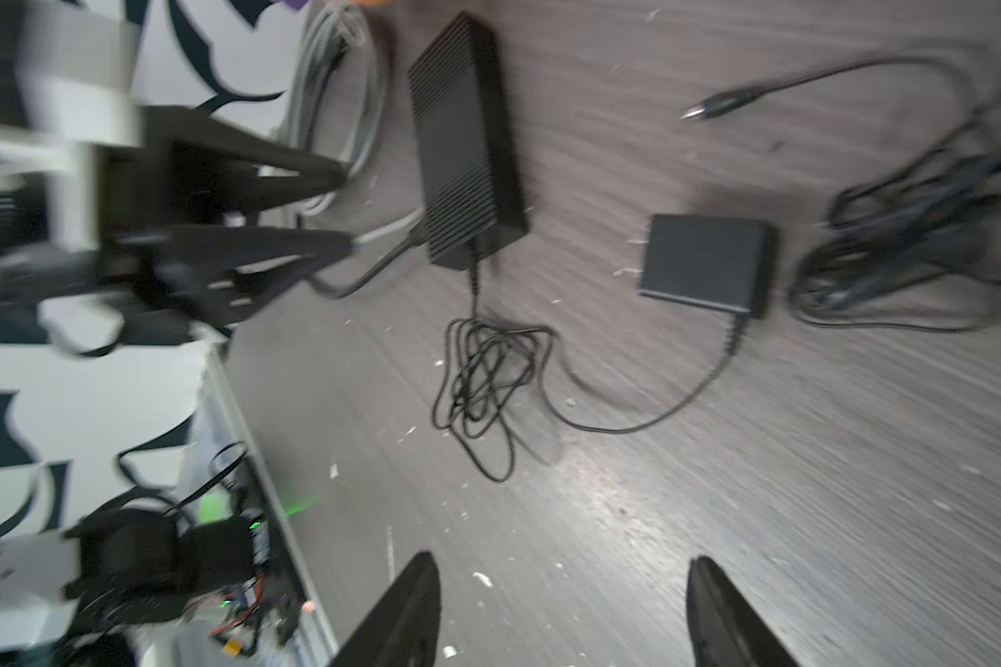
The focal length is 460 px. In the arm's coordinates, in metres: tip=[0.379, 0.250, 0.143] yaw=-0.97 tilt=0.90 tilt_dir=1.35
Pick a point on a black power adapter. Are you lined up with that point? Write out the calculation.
Black power adapter: pixel (709, 264)
Going straight down, the gripper lands at: (759, 480)
Error right in the image ≈ -0.006 m
Error up in the image ≈ 0.082 m
Image right, in the arm's axes = (cos(yaw), sin(yaw)) = (cos(-0.97), sin(-0.97)) = (0.565, -0.825)
Image up, in the arm's axes = (-sin(yaw), cos(yaw)) = (0.825, 0.565)
Move = error right × image right + error up × image up = -0.006 × (0.565, -0.825) + 0.082 × (0.825, 0.565) = (0.064, 0.051) m
Target = tip + move = (0.379, 0.250) + (0.064, 0.051) = (0.443, 0.301) m
Distance to move = √(0.064² + 0.051²) = 0.082 m
Lined up (within 0.02 m)? 0.082 ≥ 0.02, so no
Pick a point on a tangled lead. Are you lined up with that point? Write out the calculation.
Tangled lead: pixel (485, 384)
Going straight down, the gripper lands at: (759, 480)
Error right in the image ≈ -0.168 m
Error up in the image ≈ 0.038 m
Image right, in the arm's axes = (cos(yaw), sin(yaw)) = (cos(-0.97), sin(-0.97)) = (0.565, -0.825)
Image up, in the arm's axes = (-sin(yaw), cos(yaw)) = (0.825, 0.565)
Move = error right × image right + error up × image up = -0.168 × (0.565, -0.825) + 0.038 × (0.825, 0.565) = (-0.064, 0.160) m
Target = tip + move = (0.379, 0.250) + (-0.064, 0.160) = (0.315, 0.410) m
Distance to move = √((-0.064)² + 0.160²) = 0.172 m
Lined up (within 0.02 m)? 0.172 ≥ 0.02, so no
